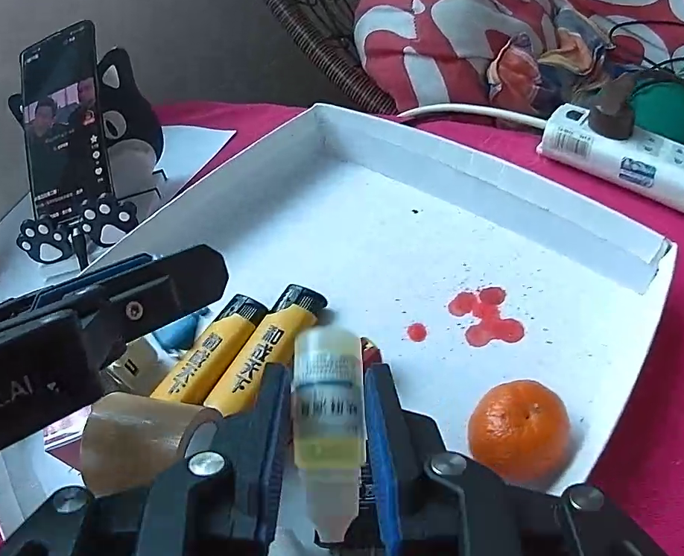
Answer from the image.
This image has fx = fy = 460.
### What's the distance from my viewpoint to point (389, 245)? I need it in centimeters.
26.3 cm

### Camera-wise, point (303, 455) or point (378, 141), which is closer?
point (303, 455)

### what is distance between point (387, 469) and point (389, 245)
I need it in centimeters.
19.0 cm

### Depth reading at point (480, 449)? I need it in centimeters.
15.9 cm

### From where the camera sits, does point (500, 101) lie nearer than point (387, 469)? Return a boolean.
false

### distance point (378, 141) and point (500, 101)
I need it in centimeters.
14.0 cm

### Can you measure point (303, 455) to point (480, 449)? I need it in centimeters.
8.4 cm

### Could you estimate how far point (379, 226) is from the camera? I need it in centimeters.
27.4 cm

